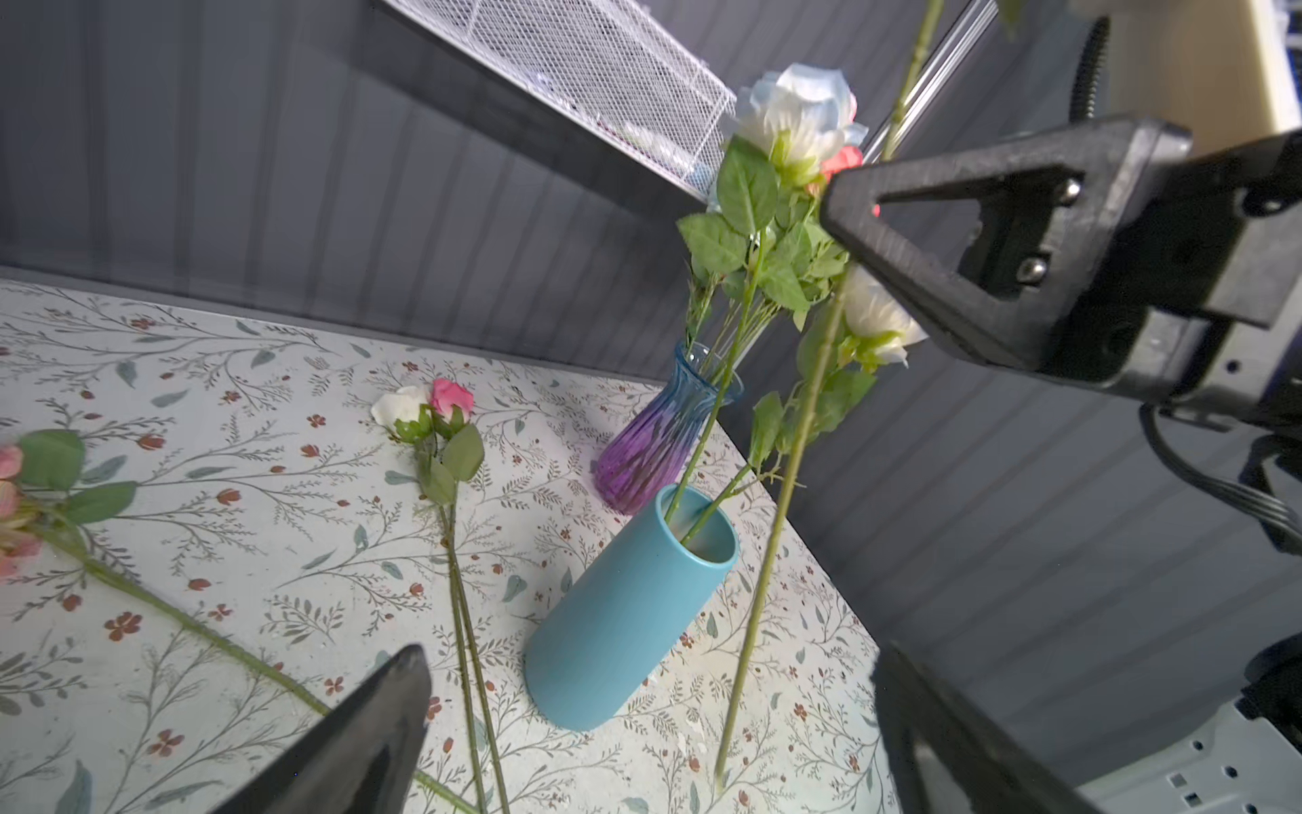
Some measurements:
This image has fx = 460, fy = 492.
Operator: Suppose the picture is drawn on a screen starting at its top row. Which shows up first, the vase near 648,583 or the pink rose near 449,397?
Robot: The pink rose.
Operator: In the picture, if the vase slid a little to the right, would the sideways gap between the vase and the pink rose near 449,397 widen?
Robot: Yes.
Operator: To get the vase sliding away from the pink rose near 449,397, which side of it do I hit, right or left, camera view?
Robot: Left.
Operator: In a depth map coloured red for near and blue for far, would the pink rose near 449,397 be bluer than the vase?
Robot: Yes.
